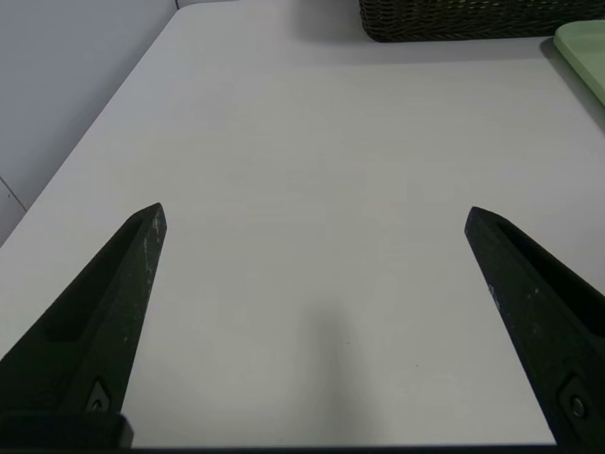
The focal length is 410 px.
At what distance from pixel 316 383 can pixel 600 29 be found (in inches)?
17.36

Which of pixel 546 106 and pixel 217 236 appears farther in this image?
pixel 546 106

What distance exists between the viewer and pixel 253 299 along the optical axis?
219mm

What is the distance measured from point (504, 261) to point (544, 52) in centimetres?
38.3

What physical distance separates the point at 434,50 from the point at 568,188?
21.5 cm

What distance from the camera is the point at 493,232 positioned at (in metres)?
0.108

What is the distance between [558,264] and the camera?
94 millimetres

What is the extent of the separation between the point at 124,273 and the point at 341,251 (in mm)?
162

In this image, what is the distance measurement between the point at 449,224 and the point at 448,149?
0.077 m

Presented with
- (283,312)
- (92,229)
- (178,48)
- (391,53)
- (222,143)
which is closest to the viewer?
(283,312)

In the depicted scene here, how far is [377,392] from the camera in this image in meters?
0.181

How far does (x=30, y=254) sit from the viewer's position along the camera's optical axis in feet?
0.829

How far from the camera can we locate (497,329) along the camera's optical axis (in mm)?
199

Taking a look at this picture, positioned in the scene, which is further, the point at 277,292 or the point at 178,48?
the point at 178,48

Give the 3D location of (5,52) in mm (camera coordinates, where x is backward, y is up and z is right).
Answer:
(-277, 124, -210)

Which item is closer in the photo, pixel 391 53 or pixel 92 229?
pixel 92 229

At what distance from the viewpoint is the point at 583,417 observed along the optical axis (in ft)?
0.251

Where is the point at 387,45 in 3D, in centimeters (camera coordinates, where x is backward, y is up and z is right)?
(-42.9, 19.0, 8.8)

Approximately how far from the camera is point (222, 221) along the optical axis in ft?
0.861

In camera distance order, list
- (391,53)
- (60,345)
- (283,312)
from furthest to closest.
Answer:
1. (391,53)
2. (283,312)
3. (60,345)

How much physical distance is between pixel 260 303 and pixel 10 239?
18.3 centimetres

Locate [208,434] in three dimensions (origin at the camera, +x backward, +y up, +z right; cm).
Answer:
(-17.2, -8.9, -4.1)

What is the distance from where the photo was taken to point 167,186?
0.291 metres
